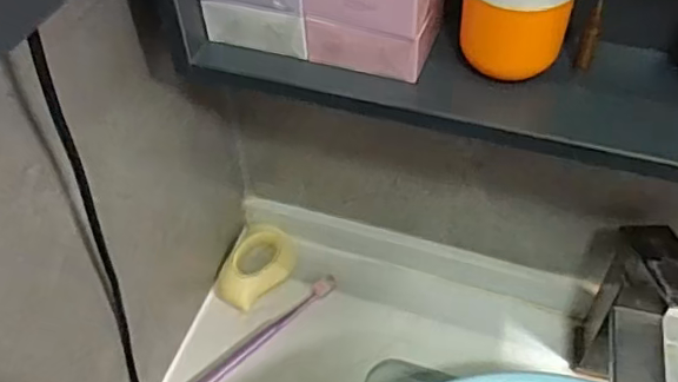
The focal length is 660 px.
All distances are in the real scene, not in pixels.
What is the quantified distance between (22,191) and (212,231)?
0.307 m

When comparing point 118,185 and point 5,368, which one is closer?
point 5,368

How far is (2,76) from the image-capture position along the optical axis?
1.184ft

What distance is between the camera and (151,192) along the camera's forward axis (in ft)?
1.807

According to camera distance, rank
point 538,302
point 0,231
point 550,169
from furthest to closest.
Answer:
point 538,302, point 550,169, point 0,231

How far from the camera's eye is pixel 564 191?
603mm

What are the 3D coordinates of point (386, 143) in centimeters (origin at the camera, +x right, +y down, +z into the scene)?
(4.6, -4.6, 62.9)

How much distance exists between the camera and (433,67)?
17.37 inches

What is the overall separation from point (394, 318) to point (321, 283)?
88 millimetres

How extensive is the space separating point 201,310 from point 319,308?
0.420ft

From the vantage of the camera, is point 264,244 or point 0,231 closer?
point 0,231

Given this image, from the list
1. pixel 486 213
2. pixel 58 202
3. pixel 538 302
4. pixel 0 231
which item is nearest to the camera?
pixel 0 231

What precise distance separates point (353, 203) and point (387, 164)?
7.7cm

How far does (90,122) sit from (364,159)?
293 mm

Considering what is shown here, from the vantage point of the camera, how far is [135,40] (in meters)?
0.475

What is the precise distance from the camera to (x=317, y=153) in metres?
0.677

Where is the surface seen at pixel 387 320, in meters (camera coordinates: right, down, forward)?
(0.052, 0.138, 0.716)

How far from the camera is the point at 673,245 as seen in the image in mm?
536

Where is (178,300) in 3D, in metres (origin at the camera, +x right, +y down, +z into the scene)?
(-0.162, 0.109, 0.665)

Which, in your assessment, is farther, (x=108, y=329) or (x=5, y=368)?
(x=108, y=329)

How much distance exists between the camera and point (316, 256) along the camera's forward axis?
75.2cm

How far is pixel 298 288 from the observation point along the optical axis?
73.7cm

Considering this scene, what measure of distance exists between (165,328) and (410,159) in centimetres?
29.5
